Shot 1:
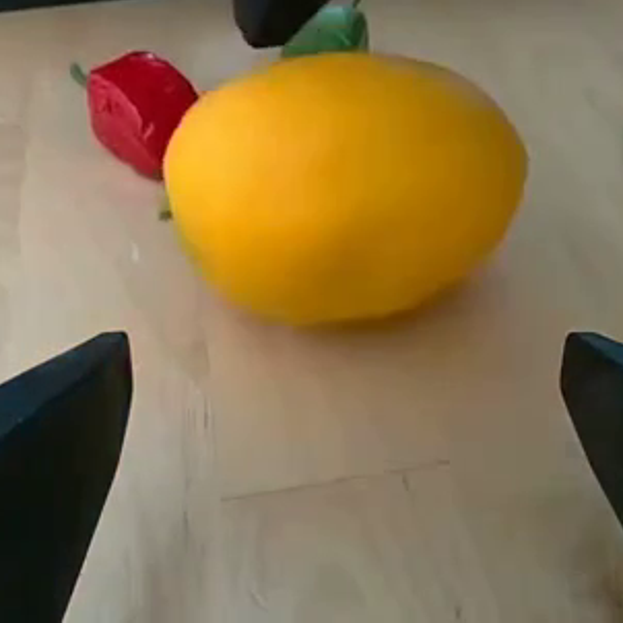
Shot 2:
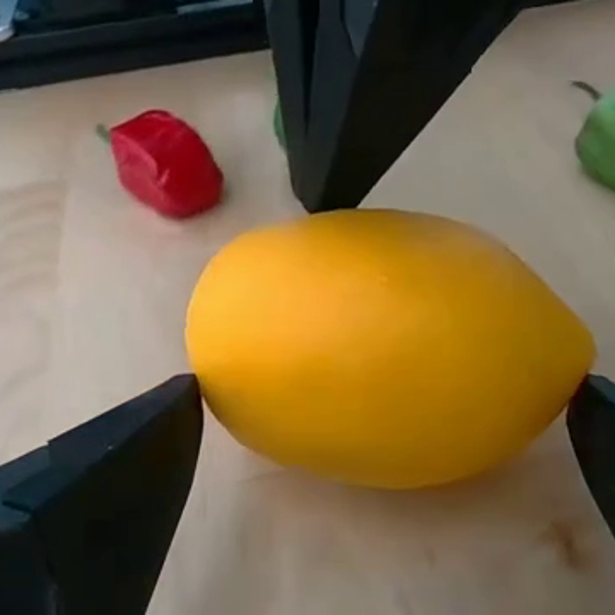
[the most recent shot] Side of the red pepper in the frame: left.
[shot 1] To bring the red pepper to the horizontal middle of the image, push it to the right.
